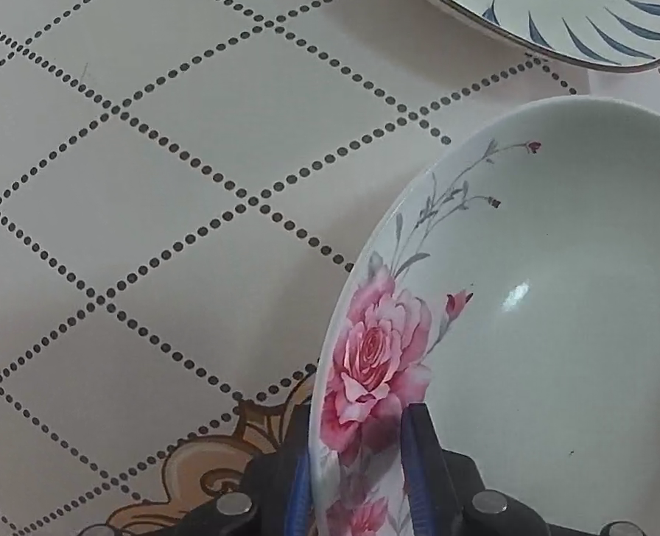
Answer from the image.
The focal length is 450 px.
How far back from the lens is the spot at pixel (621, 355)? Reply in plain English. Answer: The spot at pixel (621, 355) has a depth from the camera of 13.8 centimeters.
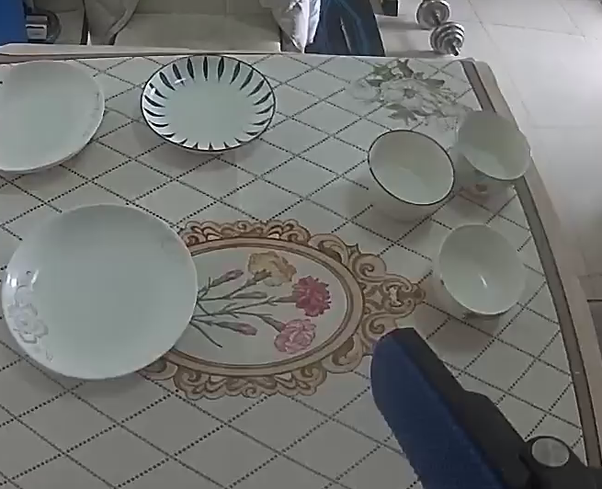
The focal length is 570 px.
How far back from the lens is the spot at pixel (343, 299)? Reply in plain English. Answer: The spot at pixel (343, 299) has a depth from the camera of 63.0 centimeters.
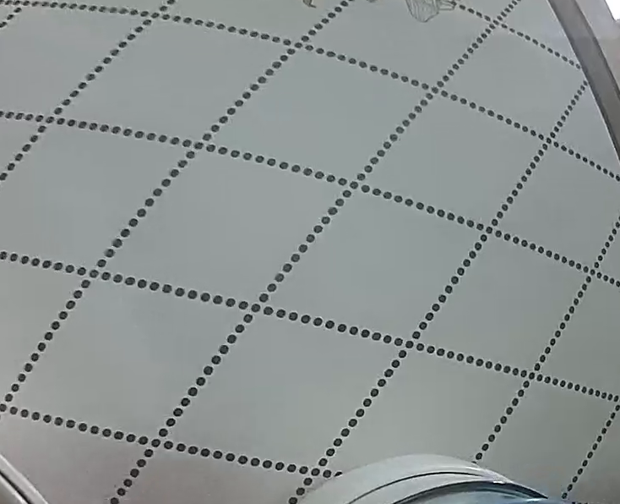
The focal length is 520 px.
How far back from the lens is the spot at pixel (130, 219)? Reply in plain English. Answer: The spot at pixel (130, 219) has a depth from the camera of 18.6 centimeters.
